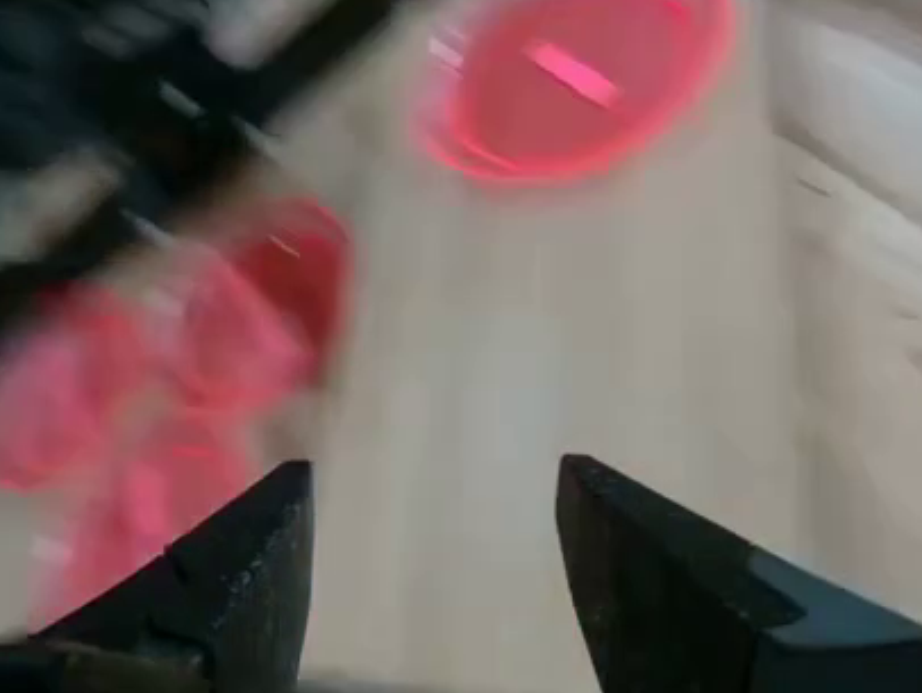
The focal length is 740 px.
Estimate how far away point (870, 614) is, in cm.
6.3
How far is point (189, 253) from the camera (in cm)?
54.6
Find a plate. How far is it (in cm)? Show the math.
Pixel: (577, 67)
Edge pixels: (431, 76), (719, 60)
Size in the image = sqrt((719 - 431)^2 + (76 - 60)^2) = 288 px
Actual size: about 14.7 cm
Depth = focal length * actual size / size in the image = 740 * 14.7 / 288 = 37.8 cm
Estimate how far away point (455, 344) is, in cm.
33.9
